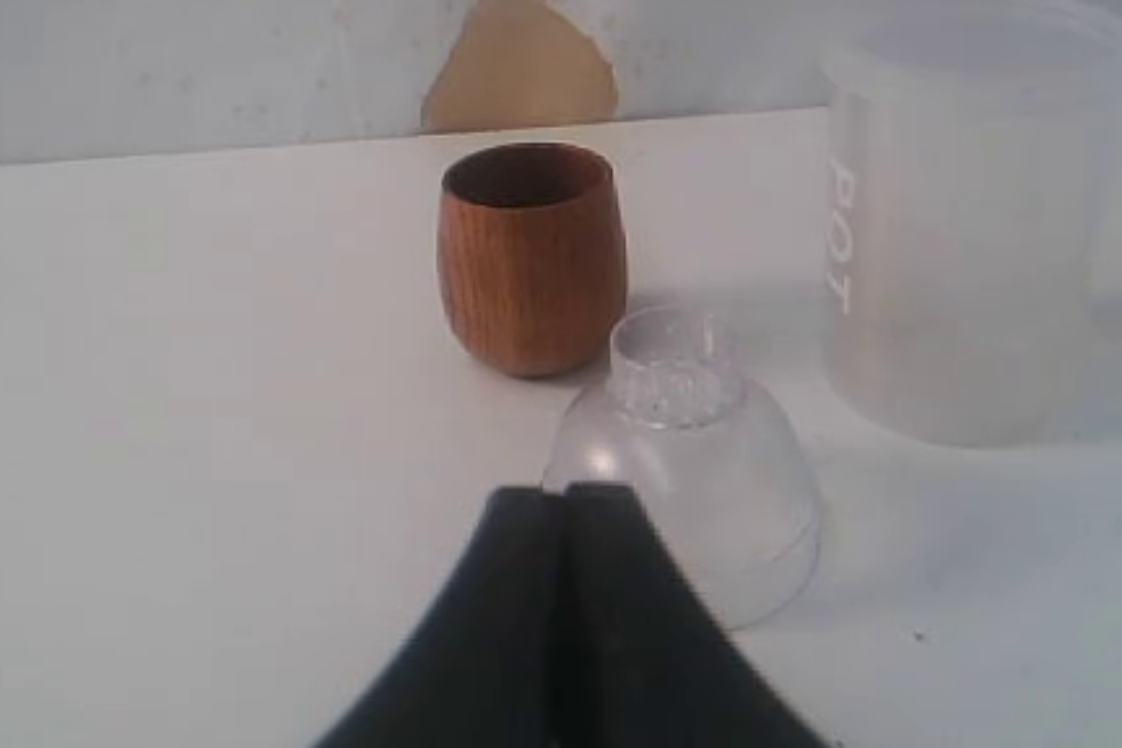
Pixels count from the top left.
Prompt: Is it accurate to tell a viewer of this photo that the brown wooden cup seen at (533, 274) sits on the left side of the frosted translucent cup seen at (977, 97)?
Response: yes

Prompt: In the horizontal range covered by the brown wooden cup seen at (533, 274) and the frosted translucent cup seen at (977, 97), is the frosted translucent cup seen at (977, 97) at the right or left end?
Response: right

